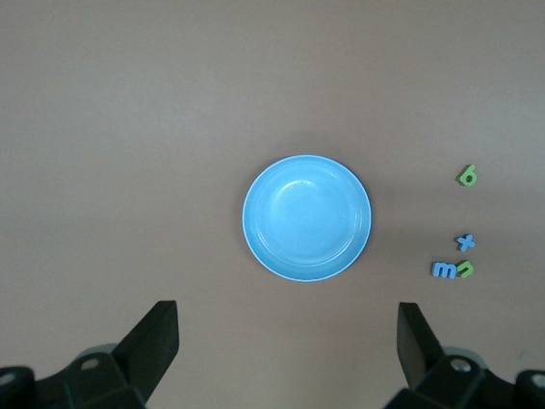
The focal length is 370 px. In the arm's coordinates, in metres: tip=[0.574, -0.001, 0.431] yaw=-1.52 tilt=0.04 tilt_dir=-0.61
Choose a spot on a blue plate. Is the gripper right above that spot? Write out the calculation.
Blue plate: at (306, 217)
Going straight down, the gripper lands at: (298, 207)
Offset right in the picture ≈ 0.012 m
Offset up in the picture ≈ -0.018 m
Picture right, in the arm's axes = (cos(yaw), sin(yaw)) = (cos(-1.52), sin(-1.52)) = (0.051, -0.999)
Picture up, in the arm's axes = (-sin(yaw), cos(yaw)) = (0.999, 0.051)
Move = offset right × picture right + offset up × picture up = 0.012 × (0.051, -0.999) + (-0.018) × (0.999, 0.051) = (-0.017, -0.013) m
Target = tip + move = (0.574, -0.001) + (-0.017, -0.013) = (0.557, -0.014) m
Distance to move = √((-0.017)² + (-0.013)²) = 0.021 m
Lined up (within 0.02 m)? 0.021 ≥ 0.02, so no
